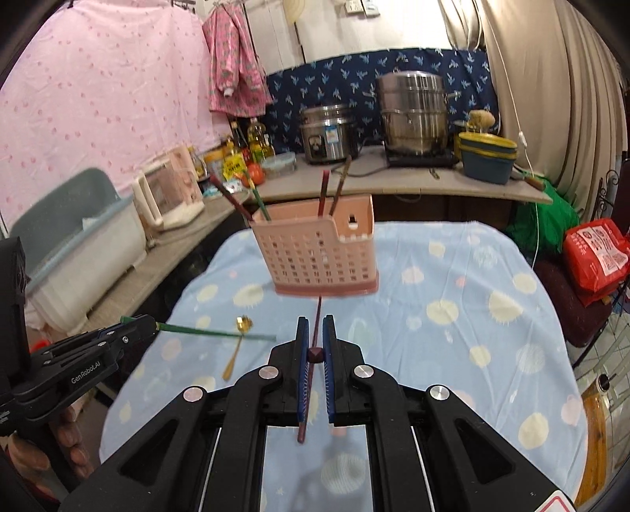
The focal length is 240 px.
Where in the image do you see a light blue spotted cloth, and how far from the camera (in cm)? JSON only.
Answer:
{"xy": [453, 314], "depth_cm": 31.6}

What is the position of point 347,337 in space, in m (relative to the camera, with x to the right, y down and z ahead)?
(0.044, 0.104, 0.336)

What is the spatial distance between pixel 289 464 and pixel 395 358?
0.610ft

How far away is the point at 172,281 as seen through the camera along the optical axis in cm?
72.4

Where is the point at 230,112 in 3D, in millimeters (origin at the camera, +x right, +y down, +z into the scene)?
(-448, -791, 1032)

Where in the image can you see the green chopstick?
(213, 332)

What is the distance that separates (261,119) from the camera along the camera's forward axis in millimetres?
1216

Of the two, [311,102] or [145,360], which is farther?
[311,102]

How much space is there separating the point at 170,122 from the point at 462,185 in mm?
1186

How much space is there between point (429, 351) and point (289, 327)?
212 mm

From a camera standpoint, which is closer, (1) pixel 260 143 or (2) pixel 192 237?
(2) pixel 192 237

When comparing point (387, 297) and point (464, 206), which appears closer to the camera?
point (387, 297)

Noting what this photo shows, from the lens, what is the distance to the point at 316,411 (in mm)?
254

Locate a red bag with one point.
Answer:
(595,252)

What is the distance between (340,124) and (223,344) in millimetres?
915

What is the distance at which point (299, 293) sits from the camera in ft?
1.410

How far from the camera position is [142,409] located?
26.3 cm

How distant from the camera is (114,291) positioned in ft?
1.501

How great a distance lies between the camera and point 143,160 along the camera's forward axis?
71.5 centimetres

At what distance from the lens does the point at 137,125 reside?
638mm

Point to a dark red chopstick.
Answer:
(314, 355)
